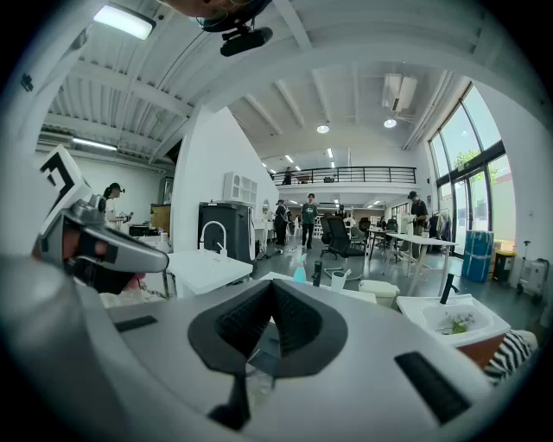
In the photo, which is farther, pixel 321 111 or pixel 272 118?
pixel 272 118

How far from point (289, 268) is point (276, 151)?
647.3 centimetres

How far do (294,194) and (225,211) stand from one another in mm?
5548

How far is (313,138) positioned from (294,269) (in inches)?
251.47

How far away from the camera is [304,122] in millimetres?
5617

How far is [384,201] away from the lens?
17.731ft

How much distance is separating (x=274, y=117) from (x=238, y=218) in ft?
21.011

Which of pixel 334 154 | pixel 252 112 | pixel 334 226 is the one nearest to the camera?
pixel 334 226

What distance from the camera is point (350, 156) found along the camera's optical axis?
5384 mm

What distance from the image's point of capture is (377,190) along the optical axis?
4650 millimetres

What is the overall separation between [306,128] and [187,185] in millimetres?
6791

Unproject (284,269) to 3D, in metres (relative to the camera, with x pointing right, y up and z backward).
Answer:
(0.148, -0.875, -2.107)

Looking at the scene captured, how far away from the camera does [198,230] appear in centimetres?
149.4

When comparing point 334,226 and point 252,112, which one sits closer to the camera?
point 334,226

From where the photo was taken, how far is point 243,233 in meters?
1.561

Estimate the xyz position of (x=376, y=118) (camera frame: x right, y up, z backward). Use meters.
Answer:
(4.338, 4.301, -3.971)

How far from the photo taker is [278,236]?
13.596 ft

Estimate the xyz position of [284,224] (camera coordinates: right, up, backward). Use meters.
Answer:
(0.278, -0.191, -4.103)

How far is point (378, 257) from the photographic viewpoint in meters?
2.830

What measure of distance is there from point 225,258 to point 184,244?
70.3 cm

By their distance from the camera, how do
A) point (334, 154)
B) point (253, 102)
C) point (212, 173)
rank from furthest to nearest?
point (334, 154), point (253, 102), point (212, 173)

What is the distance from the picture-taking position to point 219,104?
1.269 meters

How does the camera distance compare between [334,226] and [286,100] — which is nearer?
[334,226]
